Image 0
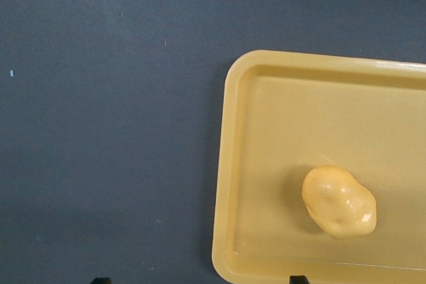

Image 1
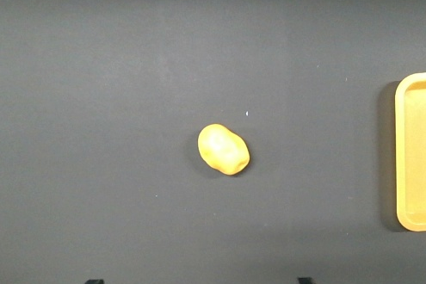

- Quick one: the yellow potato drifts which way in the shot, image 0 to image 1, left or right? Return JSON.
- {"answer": "left"}
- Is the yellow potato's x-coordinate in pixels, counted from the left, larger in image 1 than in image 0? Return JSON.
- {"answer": "no"}
